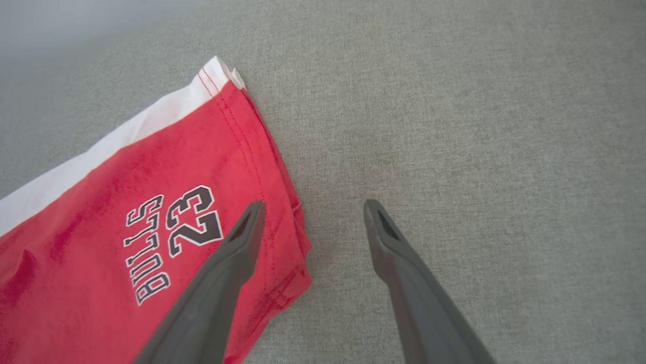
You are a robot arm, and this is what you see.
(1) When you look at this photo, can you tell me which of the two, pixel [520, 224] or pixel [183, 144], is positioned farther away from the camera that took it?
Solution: pixel [183, 144]
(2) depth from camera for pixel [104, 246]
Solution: about 0.144 meters
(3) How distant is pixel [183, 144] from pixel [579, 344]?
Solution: about 0.249 meters
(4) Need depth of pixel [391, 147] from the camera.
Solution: about 0.146 meters
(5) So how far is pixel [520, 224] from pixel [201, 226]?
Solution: about 0.174 meters
